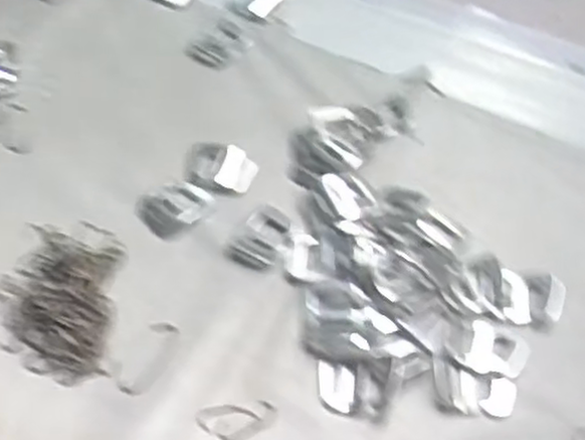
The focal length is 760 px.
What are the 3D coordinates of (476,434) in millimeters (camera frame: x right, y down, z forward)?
(104, 121, 428)

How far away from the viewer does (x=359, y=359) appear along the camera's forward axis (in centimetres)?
44.4

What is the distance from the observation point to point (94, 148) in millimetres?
532

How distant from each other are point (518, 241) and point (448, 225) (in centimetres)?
4.6

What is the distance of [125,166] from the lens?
522 mm

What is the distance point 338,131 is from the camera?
0.539 m

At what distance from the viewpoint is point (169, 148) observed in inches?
20.89

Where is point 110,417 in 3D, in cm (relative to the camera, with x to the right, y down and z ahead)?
(-10.3, 11.1, 42.0)

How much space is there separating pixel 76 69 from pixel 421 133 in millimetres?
265

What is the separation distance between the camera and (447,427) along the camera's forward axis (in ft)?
1.408

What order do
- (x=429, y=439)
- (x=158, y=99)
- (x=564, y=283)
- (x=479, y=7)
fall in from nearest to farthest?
(x=429, y=439) → (x=564, y=283) → (x=158, y=99) → (x=479, y=7)

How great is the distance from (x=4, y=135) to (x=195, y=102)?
0.458ft

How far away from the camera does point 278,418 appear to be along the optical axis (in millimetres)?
426

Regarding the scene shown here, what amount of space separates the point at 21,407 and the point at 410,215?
26.8 centimetres

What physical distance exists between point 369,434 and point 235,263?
0.135 meters

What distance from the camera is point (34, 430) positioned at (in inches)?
16.27

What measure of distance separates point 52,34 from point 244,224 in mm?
240

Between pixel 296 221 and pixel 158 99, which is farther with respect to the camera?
pixel 158 99

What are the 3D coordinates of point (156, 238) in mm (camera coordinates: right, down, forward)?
(-89, 12, 490)

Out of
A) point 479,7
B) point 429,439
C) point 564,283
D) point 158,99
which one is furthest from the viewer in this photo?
point 479,7

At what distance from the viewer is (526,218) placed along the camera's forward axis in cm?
51.2

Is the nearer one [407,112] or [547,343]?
[547,343]

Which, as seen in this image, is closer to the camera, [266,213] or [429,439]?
[429,439]
